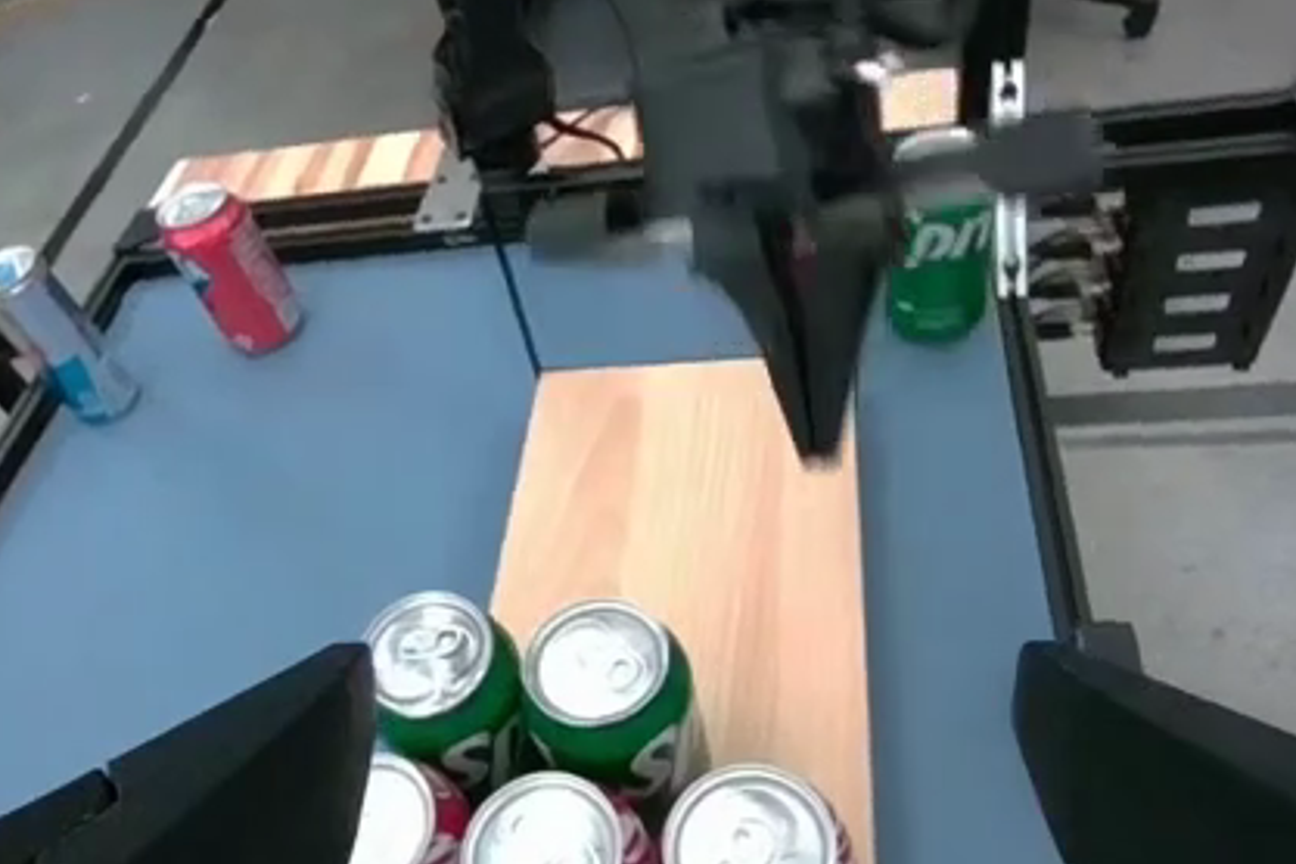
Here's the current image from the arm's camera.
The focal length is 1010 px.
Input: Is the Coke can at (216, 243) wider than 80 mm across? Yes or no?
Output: no
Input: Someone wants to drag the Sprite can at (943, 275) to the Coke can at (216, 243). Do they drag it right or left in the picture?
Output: left
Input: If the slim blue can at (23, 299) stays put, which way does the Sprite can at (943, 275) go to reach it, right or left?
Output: left
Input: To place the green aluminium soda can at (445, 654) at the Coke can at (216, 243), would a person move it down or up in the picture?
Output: up
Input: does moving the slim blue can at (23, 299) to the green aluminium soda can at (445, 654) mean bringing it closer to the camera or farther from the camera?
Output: closer
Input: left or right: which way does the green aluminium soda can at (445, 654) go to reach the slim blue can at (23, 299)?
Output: left
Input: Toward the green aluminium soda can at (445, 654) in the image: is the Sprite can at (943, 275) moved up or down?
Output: down
